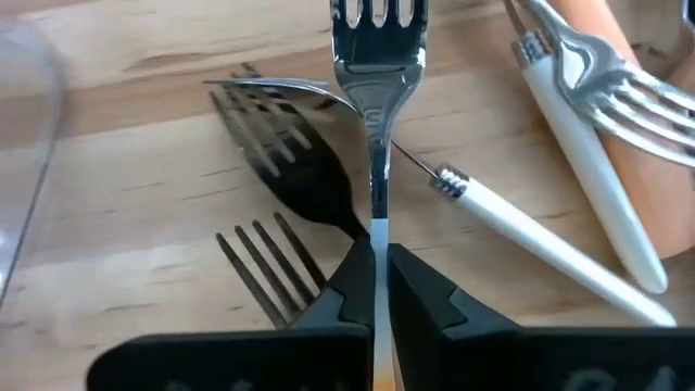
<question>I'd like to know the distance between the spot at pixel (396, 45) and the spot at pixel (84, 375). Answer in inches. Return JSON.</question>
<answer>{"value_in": 6.4}</answer>
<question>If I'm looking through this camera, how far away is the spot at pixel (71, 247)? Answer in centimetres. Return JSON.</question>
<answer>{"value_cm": 13.0}</answer>
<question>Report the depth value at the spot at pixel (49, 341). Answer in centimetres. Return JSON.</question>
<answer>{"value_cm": 13.3}</answer>
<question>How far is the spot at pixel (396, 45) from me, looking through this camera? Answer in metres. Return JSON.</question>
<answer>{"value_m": 0.094}</answer>
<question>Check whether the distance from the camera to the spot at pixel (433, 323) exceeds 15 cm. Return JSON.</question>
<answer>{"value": false}</answer>
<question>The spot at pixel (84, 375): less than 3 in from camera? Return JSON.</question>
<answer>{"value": false}</answer>
